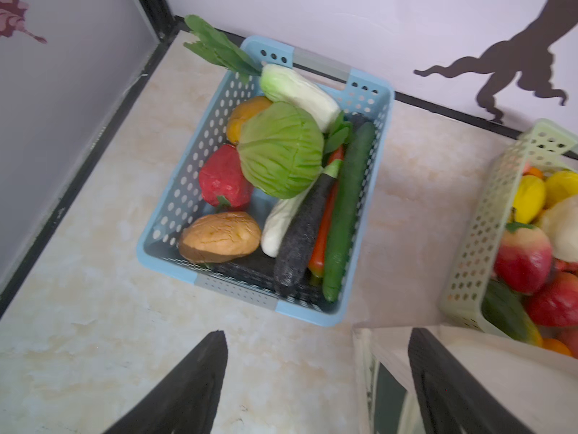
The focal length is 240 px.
**Question:** distance from the spot at pixel x=60, y=103 to the spot at pixel x=30, y=358? [centimeters]
**Answer:** 29.8 centimeters.

**Question:** Tell me the distance from the camera to the spot at pixel x=217, y=279. [centimeters]
**Answer:** 24.0 centimeters.

**Question:** How far is the spot at pixel x=160, y=416 from where the picture was taken? [centimeters]
**Answer:** 6.1 centimeters.

**Question:** I need the actual distance from the spot at pixel x=116, y=336 to the spot at pixel x=160, y=416, not the on-screen one. [centimeters]
**Answer:** 30.7 centimeters.

